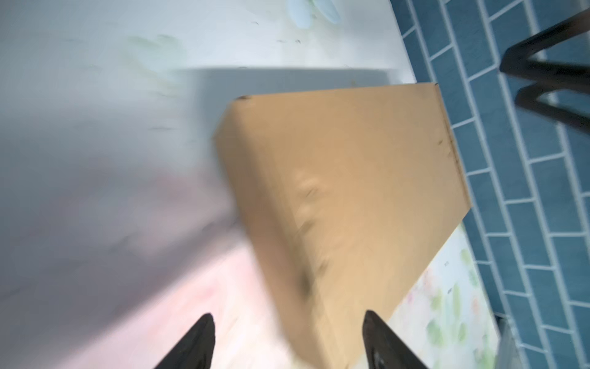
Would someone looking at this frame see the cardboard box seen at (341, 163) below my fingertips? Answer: no
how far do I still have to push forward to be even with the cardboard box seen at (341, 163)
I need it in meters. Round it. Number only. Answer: 0.08
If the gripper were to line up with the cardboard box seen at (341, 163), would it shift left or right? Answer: right
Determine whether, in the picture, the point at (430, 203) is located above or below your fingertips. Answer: above
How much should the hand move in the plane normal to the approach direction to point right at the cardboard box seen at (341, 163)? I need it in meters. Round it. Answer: right by 0.04 and up by 0.05
